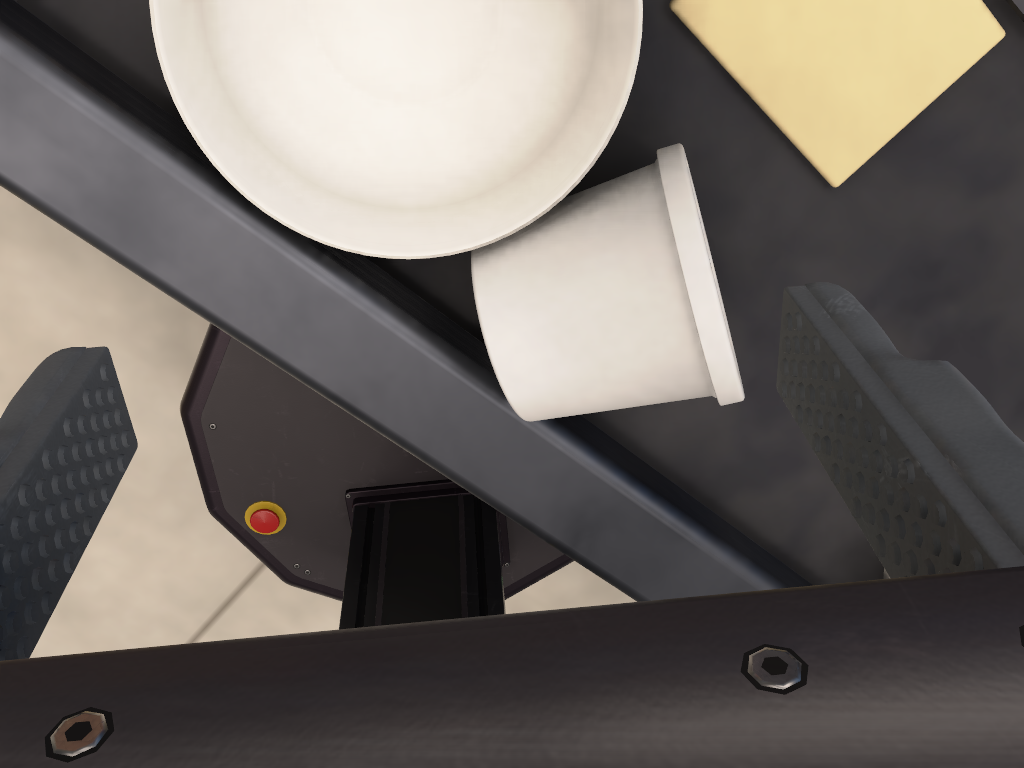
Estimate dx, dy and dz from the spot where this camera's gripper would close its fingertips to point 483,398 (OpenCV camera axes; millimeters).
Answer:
(-1, 9, 217)

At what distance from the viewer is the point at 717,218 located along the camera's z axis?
38.7cm

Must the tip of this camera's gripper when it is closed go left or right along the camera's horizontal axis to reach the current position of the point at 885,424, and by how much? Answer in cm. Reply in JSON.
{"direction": "right", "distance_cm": 5.7}

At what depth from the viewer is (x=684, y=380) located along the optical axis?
0.327 m

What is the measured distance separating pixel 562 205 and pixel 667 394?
0.248 ft

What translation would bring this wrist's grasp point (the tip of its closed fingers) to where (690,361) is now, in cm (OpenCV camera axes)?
(6.9, -0.5, 15.5)

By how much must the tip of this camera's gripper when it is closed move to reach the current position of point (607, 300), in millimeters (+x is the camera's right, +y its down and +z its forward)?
(41, -24, 151)

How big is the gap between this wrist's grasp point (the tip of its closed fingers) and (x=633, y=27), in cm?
18.1

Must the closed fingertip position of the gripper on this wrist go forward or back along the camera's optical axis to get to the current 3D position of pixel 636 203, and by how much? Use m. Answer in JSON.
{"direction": "forward", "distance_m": 0.155}

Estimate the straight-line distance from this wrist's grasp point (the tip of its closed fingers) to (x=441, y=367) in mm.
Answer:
210

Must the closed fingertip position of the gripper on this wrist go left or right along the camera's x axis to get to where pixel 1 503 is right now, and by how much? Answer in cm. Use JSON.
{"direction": "left", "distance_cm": 5.4}

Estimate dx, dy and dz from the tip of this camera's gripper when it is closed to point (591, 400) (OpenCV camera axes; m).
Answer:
(0.038, 0.009, 0.175)

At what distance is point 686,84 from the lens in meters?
0.360

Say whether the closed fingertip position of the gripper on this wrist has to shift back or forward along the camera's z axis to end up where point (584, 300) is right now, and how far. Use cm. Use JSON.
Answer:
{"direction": "forward", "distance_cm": 15.4}

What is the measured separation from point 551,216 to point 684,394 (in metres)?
0.077

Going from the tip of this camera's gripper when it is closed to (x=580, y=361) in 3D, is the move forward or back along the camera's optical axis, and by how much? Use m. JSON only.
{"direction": "forward", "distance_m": 0.161}

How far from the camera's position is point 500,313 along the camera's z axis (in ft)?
1.072

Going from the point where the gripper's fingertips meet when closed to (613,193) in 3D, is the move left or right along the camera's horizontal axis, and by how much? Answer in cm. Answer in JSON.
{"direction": "right", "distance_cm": 4.4}

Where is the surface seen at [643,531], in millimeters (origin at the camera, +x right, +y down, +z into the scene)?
(57, 64, 419)

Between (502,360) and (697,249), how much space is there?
0.248 feet
